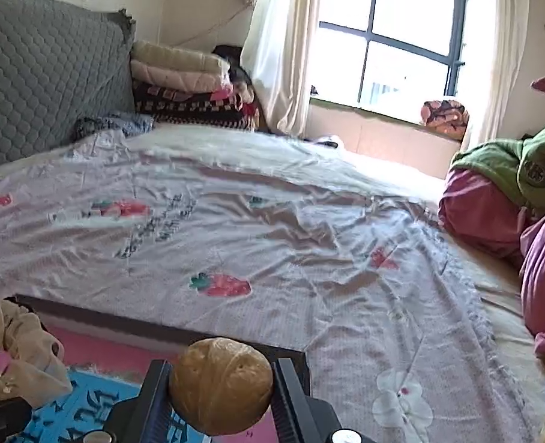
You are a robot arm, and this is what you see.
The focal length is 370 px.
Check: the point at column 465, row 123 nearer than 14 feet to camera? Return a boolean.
True
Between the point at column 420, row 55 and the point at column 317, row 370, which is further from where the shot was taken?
The point at column 420, row 55.
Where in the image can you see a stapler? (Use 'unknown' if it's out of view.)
unknown
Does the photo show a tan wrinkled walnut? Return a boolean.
True
